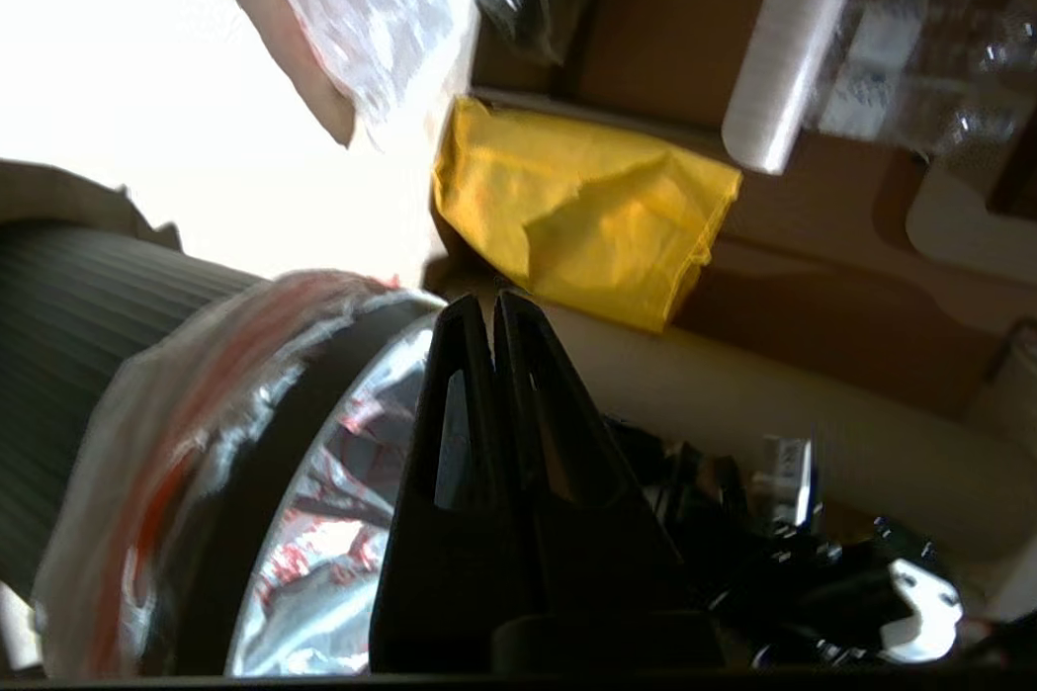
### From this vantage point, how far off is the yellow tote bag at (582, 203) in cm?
The depth is 74.8 cm.

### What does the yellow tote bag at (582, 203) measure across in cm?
Around 22.1 cm, I'd say.

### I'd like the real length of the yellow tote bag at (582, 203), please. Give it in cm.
34.2 cm, roughly.

